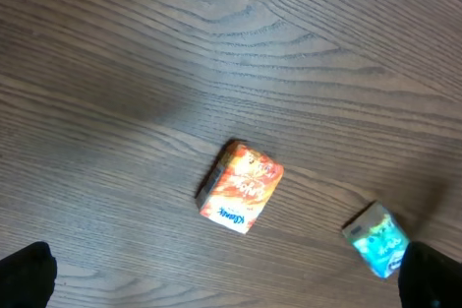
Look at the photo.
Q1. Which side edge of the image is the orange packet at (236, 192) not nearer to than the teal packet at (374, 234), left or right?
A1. Right.

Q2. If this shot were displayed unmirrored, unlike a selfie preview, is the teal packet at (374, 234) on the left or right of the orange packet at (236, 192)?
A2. Right.

